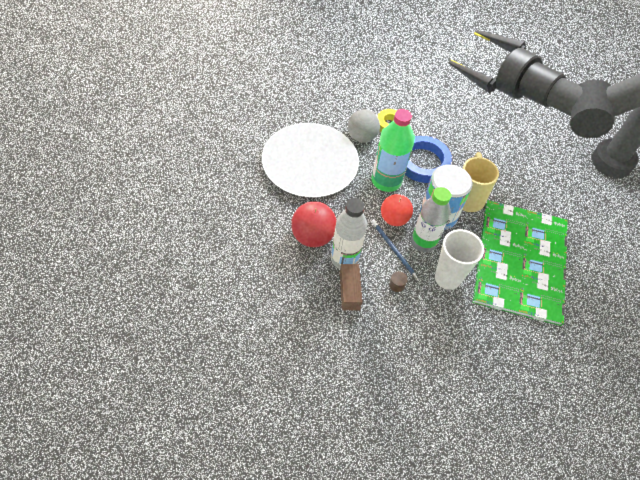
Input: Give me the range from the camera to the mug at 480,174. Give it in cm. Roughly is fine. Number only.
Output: 117
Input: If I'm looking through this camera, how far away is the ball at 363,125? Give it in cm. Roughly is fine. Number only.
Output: 120
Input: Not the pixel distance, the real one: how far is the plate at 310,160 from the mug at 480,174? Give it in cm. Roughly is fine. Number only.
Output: 34
